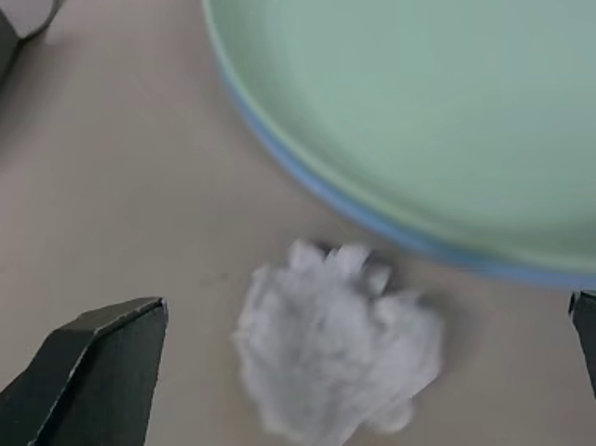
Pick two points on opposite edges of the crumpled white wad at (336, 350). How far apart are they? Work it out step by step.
Real span: about 4.9 cm
Endpoints: (245, 296), (416, 398)
Span in pixels = sqrt((416 - 245)^2 + (398 - 296)^2) = 199 px
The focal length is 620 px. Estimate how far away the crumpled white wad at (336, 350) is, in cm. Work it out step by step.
Depth = focal length * real span / span in pixels = 620 * 4.9 / 199 = 15.3 cm
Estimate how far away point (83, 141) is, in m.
0.18
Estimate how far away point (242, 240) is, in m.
0.17
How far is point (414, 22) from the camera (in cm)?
20.0
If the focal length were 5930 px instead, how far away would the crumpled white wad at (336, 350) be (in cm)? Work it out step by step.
Depth = focal length * real span / span in pixels = 5930 * 4.9 / 199 = 146.0 cm
